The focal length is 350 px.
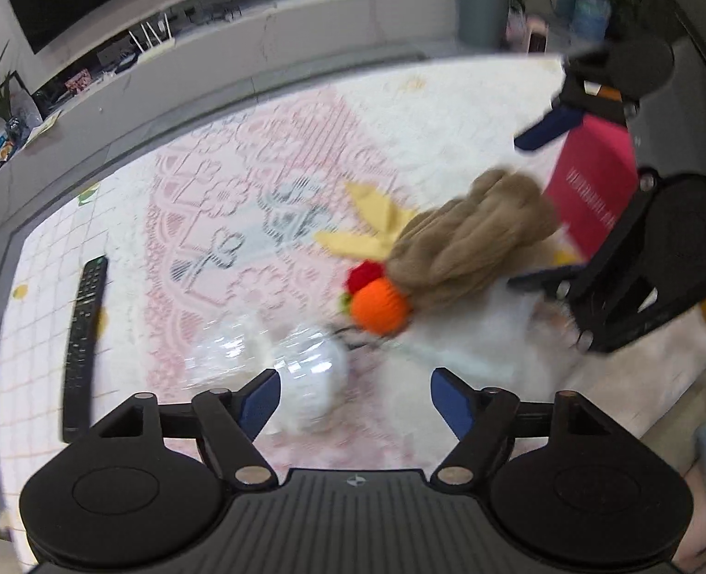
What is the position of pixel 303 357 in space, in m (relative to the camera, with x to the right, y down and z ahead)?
(-0.030, 0.043, 0.205)

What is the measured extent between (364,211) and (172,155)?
0.312 meters

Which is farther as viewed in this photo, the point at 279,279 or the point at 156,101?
the point at 156,101

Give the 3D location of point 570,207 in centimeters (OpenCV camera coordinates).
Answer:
(20.4, -7.6, 27.1)

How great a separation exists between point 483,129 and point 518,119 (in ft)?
0.211

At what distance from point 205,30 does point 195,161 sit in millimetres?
1258

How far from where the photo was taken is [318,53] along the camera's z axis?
1.327 meters

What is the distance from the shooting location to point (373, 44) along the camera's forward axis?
1355 mm

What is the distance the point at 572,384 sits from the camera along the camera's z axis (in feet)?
0.718

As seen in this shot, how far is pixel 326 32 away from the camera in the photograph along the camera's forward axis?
1246mm

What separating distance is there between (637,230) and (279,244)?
27.8cm

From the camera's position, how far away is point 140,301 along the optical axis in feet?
0.982

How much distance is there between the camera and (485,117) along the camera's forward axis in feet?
1.257

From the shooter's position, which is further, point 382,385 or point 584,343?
point 382,385

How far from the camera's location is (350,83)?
1.485 ft

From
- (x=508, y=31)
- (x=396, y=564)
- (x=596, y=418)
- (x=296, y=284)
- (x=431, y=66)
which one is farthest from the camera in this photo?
(x=508, y=31)

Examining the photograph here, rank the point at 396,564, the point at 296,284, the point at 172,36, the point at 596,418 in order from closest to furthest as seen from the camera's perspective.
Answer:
1. the point at 396,564
2. the point at 596,418
3. the point at 296,284
4. the point at 172,36

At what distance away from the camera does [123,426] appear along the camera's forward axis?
68mm

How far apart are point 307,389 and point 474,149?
314 mm

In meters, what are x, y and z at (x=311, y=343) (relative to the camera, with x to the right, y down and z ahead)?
(-0.026, 0.035, 0.210)

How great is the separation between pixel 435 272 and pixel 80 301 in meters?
0.370

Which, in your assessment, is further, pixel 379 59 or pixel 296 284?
pixel 379 59

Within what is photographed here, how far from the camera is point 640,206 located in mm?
96
